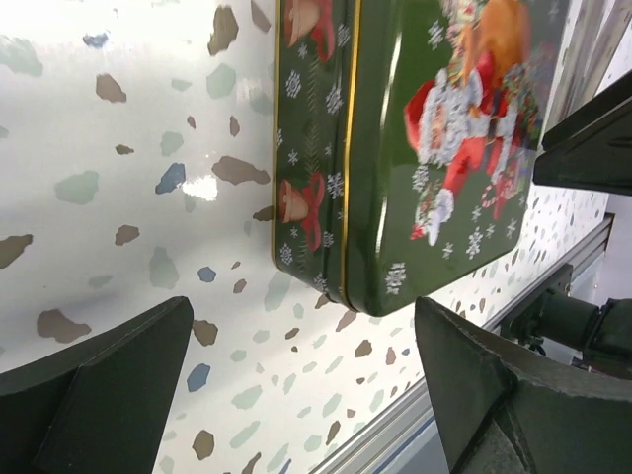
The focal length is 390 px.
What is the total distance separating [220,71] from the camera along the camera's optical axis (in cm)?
16.2

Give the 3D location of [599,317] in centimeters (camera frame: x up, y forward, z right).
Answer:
(-9.4, 46.4, 33.9)

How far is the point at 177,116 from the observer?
156 millimetres

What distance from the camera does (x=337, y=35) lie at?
0.145 meters

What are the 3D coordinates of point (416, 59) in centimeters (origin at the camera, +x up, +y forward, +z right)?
(6.7, 14.2, 3.5)

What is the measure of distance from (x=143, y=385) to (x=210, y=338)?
91mm

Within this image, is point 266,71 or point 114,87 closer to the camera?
point 114,87

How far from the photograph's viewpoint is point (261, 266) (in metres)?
0.206

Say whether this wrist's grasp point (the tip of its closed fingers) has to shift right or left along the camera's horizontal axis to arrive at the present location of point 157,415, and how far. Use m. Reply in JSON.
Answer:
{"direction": "left", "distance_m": 0.042}

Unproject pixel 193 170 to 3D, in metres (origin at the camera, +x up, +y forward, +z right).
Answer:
(0.030, 0.167, -0.056)

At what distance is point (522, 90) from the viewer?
0.685 feet

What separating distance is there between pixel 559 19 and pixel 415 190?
156 mm

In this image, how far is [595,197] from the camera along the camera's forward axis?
592 millimetres

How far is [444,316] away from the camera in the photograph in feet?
0.383

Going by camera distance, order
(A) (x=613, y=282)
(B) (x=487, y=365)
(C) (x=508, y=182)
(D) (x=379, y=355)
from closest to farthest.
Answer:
(B) (x=487, y=365), (C) (x=508, y=182), (D) (x=379, y=355), (A) (x=613, y=282)

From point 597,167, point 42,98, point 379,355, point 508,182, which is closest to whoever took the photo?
point 42,98

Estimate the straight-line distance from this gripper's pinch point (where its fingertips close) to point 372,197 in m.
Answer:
0.049

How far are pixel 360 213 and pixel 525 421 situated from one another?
98 mm

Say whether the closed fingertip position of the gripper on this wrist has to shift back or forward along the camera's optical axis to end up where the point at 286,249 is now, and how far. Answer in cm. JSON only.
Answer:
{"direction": "forward", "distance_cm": 4.7}

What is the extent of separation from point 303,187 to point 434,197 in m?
0.059

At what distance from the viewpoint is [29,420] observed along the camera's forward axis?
65mm

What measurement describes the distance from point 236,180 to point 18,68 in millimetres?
87

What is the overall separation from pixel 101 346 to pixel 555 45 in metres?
0.271

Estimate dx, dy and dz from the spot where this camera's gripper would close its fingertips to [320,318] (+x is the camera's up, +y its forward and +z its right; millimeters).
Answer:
(-26, 100, 7)

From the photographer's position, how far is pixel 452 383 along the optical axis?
106 mm

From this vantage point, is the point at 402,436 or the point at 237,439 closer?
the point at 237,439

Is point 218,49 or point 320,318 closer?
point 218,49
